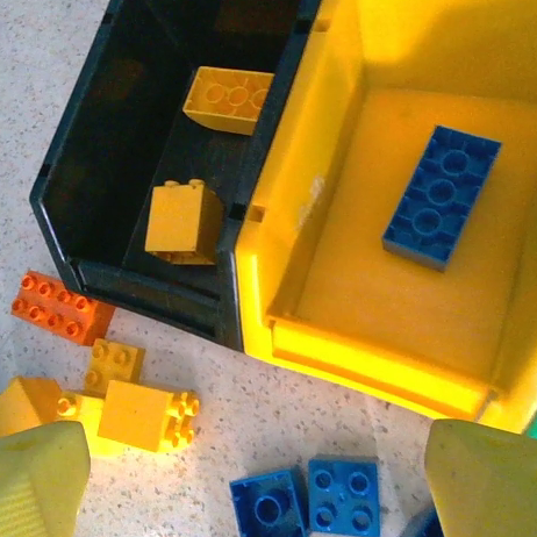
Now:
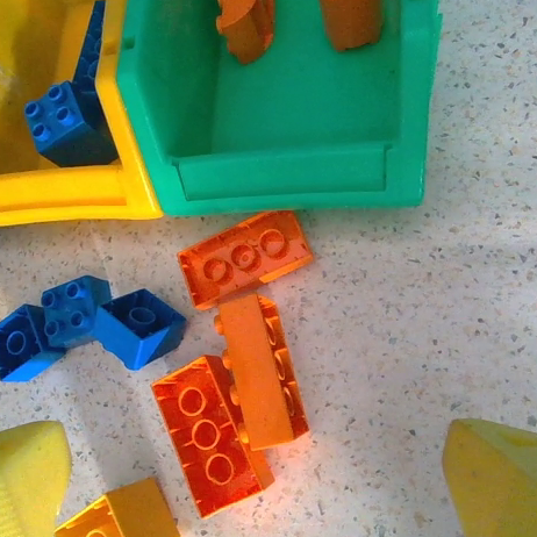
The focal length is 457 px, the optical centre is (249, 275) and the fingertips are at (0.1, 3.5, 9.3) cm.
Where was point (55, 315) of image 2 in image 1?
[329, 504]
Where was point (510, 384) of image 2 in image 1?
out of view
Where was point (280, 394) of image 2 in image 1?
out of view
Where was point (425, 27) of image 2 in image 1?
out of view
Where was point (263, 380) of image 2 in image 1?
out of view
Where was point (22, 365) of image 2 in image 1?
out of view
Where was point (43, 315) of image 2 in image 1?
[307, 491]
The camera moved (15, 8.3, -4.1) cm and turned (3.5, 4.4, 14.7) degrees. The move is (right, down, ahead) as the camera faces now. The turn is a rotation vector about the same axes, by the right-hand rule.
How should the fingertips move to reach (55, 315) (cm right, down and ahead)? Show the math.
Same point in image 1: (329, 504)
Lens distortion: small
Without the rotation = (329, 504) rotated by (-3.5, -4.4, -14.7) degrees = (355, 512)
Disparity in x = 355 - 55 = 300 px
Pixels from centre = 355 - 249 = 106 px
Depth = (focal length * move right - pixels from centre * move ahead) / disparity = (457 * 15 - 106 * (-4.1)) / 300 = (6855 - (-434.6)) / 300 = 7289.6 / 300 = 24.3 cm
Right of the camera = (x - centre x) * depth / focal length = (55 - 249) * 24.3 / 457 = -10.3 cm
Down from the camera = (y - centre y) * depth / focal length = (315 - 275) * 24.3 / 457 = 2.1 cm
From the fingertips = (right, down, depth) - fingertips = (-10.3, 2.1, 24.3) - (0.1, 3.5, 9.3) = (-10.4, -1.4, 15.0) cm
Is that point where the fingertips would close? no
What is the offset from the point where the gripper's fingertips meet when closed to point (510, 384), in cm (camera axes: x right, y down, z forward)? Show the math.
Same point in image 1: out of view, so can't triangulate
Depth by eye ~ 18.8 cm
Right of the camera ~ 10.9 cm
Down from the camera ~ 4.5 cm
From the fingertips = (right, down, depth) - fingertips = (10.9, 4.5, 18.8) - (0.1, 3.5, 9.3) = (10.8, 1.0, 9.5) cm
Is that point where the fingertips would close? no
